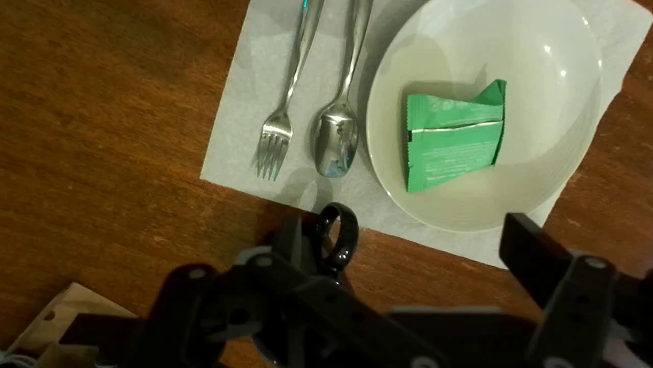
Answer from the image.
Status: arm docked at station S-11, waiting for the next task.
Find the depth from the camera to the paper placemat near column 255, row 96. approx. 31.2 cm
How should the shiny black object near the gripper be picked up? Grip it by its looped handle.
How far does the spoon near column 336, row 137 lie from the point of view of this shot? approx. 31.1 cm
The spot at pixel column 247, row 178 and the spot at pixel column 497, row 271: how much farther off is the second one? approx. 8.4 cm
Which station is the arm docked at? S-11
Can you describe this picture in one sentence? A robot gripper is over a wooden table set with a fork, a spoon and a white dish holding a small green packet, all on a white paper mat, with a shiny black handled object nearby.
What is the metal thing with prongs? A fork
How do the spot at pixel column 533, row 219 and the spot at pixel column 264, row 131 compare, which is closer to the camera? the spot at pixel column 264, row 131
